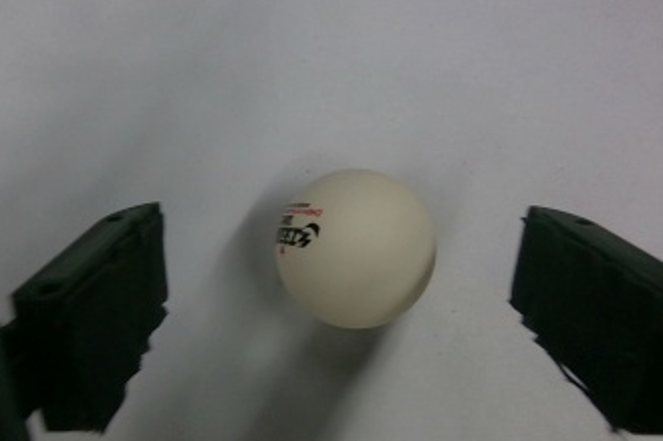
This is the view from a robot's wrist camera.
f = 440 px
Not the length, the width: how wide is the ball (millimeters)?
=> 38 mm
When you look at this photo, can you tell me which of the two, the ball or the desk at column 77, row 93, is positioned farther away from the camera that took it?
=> The desk
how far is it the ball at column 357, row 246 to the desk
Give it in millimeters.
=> 96 mm
